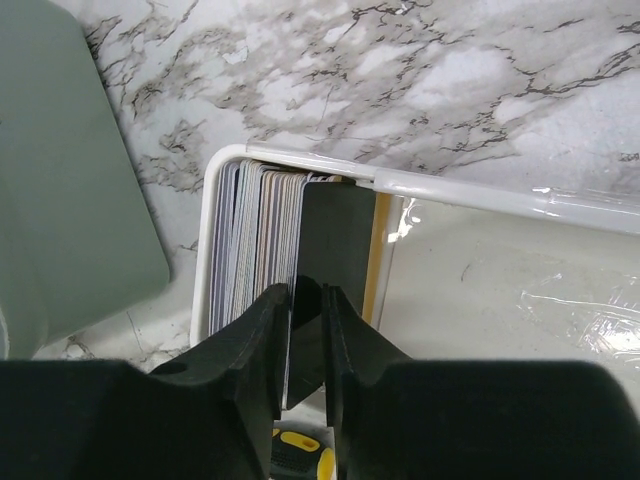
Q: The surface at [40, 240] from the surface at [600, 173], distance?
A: Roughly 23.4 centimeters.
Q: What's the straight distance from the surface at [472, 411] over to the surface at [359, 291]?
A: Roughly 15.3 centimeters.
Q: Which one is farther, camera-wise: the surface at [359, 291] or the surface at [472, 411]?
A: The surface at [359, 291].
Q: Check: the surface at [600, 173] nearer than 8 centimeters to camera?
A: No.
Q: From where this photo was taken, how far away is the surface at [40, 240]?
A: Roughly 16.5 centimeters.
